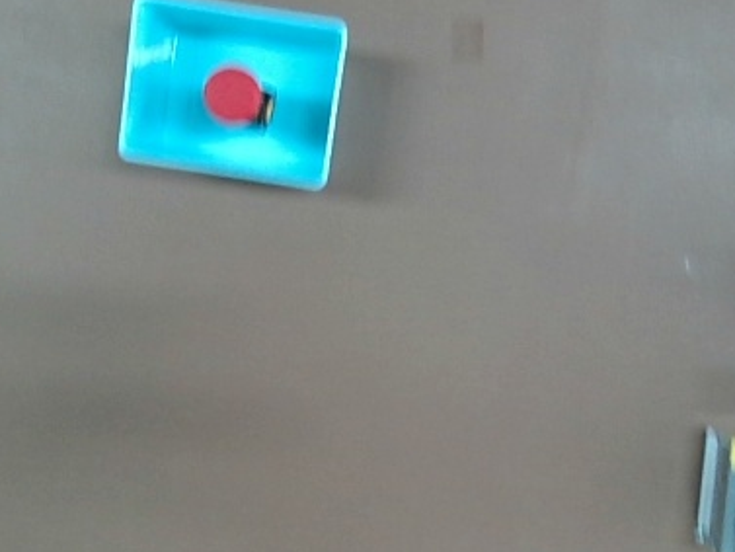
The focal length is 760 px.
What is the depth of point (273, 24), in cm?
51.0
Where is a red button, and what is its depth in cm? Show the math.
Pixel: (232, 92)
Edges: (205, 96), (262, 96)
Size in pixels = 262 − 205 = 57 px
Real size ≈ 3.7 cm
Depth = focal length × real size ÷ size in pixels = 760 × 3.7 ÷ 57 = 49.3 cm
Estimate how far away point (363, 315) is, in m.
0.60
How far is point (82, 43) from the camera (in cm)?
56.8
